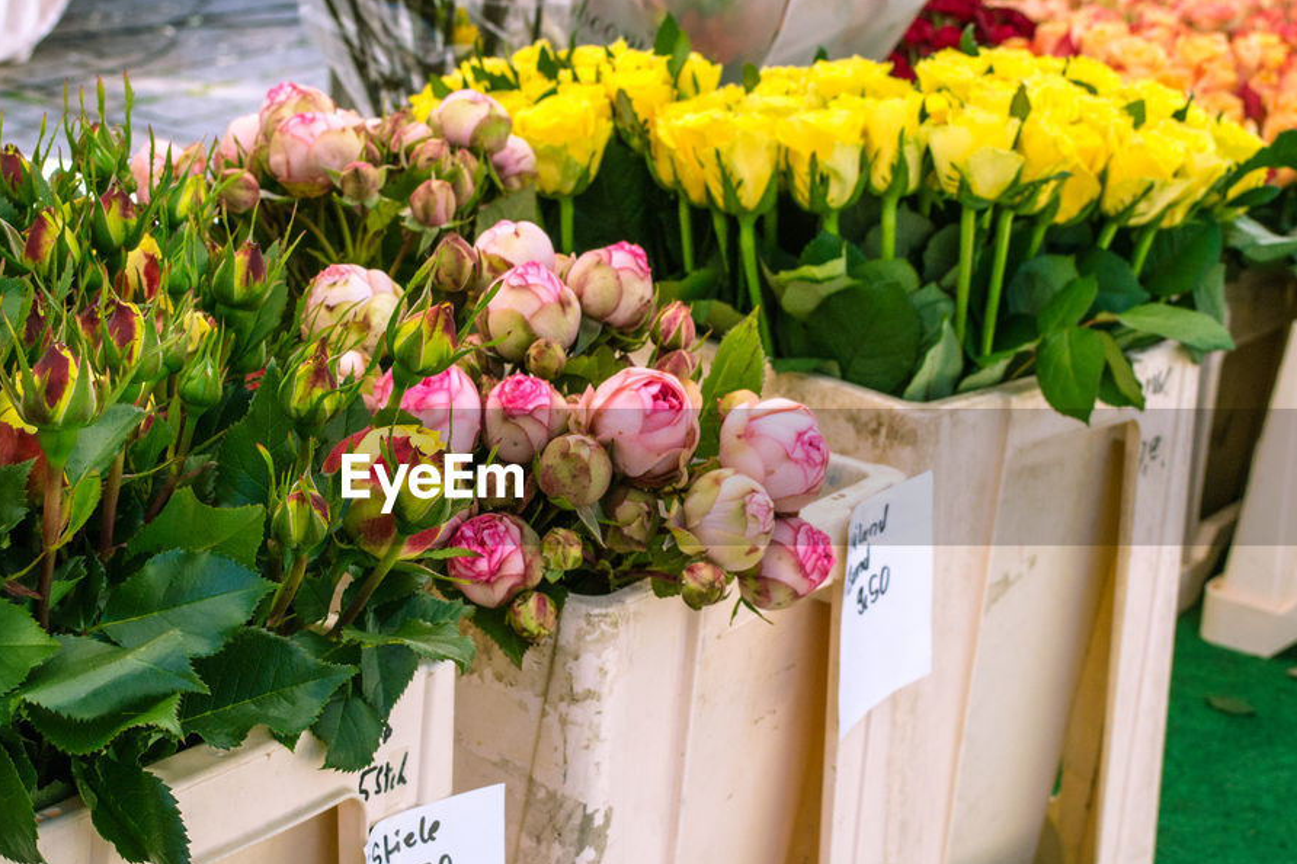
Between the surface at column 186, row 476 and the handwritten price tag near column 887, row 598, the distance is 0.43 m.
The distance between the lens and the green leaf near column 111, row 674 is 0.88 m.
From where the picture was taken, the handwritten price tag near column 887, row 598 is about 1.28 m away.
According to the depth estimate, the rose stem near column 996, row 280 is 1.39 m from the camera.
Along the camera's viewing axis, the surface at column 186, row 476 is 0.98 m out.
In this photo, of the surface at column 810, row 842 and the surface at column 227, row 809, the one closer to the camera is the surface at column 227, row 809.
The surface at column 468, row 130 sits 1.30 m from the camera.
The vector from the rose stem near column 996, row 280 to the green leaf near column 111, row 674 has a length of 0.65 m.
